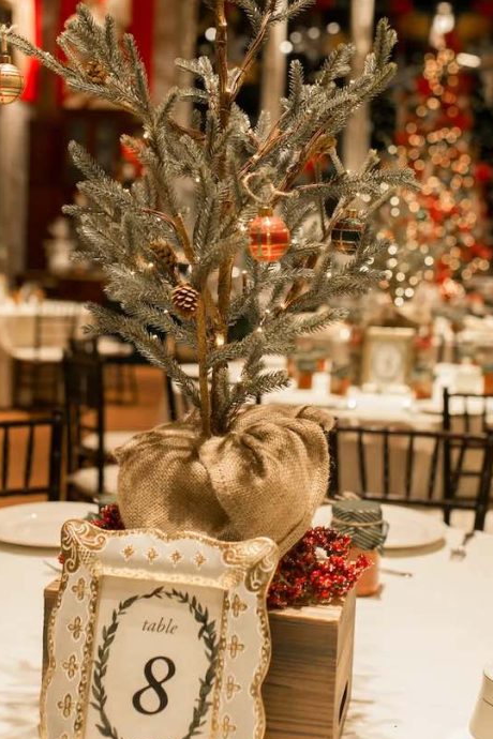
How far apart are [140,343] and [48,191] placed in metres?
11.1

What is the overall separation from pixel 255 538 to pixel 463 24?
1123 cm

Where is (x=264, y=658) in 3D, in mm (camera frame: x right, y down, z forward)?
(18, 294, 1068)

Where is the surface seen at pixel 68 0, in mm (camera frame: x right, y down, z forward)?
(-2031, -4196, 11495)

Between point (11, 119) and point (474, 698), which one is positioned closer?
point (474, 698)

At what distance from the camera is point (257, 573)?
1.08m

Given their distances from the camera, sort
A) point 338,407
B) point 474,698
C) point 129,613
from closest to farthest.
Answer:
point 129,613 < point 474,698 < point 338,407

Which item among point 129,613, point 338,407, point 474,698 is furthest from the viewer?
point 338,407

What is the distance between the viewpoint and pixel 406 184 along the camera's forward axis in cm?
128

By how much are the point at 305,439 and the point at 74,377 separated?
270cm

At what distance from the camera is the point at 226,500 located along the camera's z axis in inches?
44.5

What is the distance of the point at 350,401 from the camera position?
380 centimetres

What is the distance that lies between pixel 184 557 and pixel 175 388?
3.45 metres

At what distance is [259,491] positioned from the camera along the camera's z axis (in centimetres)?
114

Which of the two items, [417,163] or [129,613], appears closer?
[129,613]

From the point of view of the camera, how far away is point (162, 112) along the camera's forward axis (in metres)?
1.12

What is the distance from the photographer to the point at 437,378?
4.50 metres

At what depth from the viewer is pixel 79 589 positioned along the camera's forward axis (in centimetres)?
113

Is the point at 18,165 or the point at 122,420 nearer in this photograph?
the point at 122,420

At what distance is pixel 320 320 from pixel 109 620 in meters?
0.43

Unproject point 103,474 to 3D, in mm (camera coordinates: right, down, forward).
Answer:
(-513, 377, 3727)

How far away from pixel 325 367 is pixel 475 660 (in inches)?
126

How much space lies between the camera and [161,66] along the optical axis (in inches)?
440
